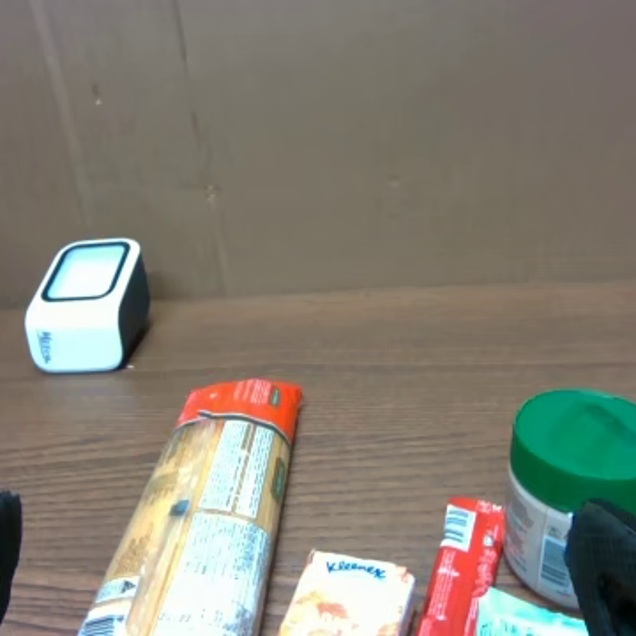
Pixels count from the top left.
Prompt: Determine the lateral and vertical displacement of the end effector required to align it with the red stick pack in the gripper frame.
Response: 0.083 m right and 0.163 m down.

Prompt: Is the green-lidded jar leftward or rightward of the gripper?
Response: Right.

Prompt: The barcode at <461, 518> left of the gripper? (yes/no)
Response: No.

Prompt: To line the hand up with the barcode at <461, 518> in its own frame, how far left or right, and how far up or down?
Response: 0.089 m right and 0.160 m down.

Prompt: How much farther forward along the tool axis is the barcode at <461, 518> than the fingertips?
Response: About 0.168 m.

